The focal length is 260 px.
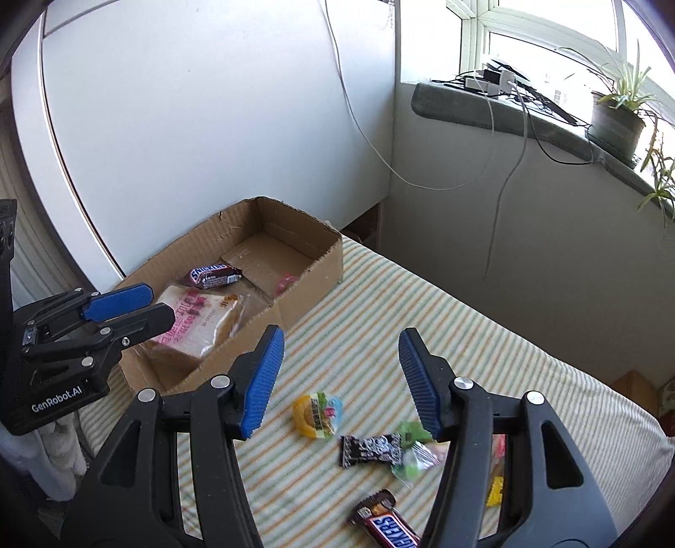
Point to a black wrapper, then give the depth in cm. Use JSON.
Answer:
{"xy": [371, 449], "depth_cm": 16.7}

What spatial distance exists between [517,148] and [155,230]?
0.614 metres

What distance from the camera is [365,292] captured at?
0.293m

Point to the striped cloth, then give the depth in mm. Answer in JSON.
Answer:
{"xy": [422, 320], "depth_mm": 261}

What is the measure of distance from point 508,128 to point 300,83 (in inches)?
15.28

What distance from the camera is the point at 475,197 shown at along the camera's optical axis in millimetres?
505

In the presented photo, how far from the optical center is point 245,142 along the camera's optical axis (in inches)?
12.16

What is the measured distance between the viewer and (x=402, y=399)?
205 millimetres

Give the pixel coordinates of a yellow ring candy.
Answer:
[317,415]

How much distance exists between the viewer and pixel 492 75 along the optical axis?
15.24 inches

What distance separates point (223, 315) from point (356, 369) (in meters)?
0.134

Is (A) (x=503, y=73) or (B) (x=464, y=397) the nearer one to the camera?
(B) (x=464, y=397)

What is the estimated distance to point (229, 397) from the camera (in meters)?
0.070

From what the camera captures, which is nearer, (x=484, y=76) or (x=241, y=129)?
(x=241, y=129)

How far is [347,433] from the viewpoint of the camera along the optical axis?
7.32 inches

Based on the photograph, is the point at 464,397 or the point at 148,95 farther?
the point at 148,95

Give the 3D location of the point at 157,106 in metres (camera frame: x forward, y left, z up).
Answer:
(0.190, 0.197, 0.174)

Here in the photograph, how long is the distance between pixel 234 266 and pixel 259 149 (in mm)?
169

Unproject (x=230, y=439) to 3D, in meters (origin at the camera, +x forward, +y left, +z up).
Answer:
(0.056, 0.030, -0.048)

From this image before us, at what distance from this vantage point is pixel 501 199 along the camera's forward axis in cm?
46.0
